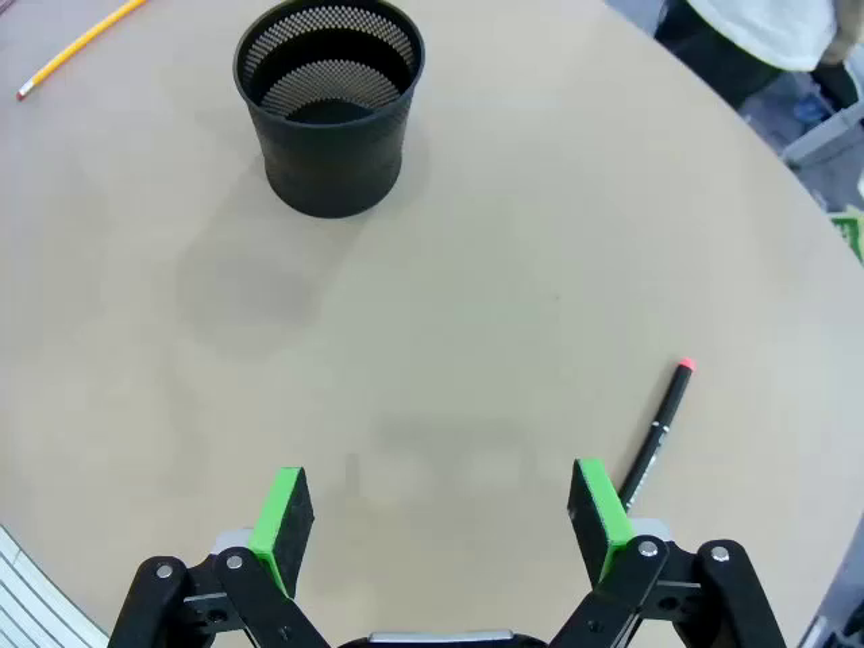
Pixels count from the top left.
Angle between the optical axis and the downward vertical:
13°
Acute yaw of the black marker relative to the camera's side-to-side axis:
57°
